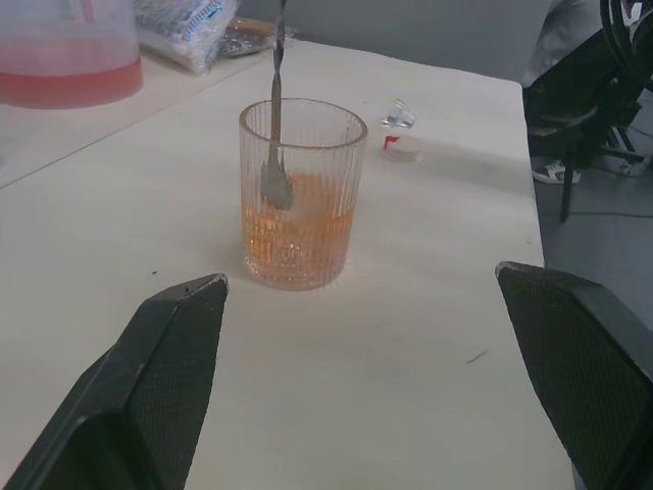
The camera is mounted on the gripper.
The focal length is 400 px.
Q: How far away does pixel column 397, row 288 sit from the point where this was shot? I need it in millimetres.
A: 252 millimetres
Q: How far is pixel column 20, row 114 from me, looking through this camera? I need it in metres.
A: 0.387 metres
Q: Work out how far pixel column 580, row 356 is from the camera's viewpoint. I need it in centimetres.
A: 7.0 centimetres
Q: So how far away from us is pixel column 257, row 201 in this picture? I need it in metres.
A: 0.219 metres
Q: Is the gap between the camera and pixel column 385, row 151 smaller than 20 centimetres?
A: No
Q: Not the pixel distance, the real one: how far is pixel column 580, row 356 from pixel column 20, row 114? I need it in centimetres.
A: 48.7 centimetres
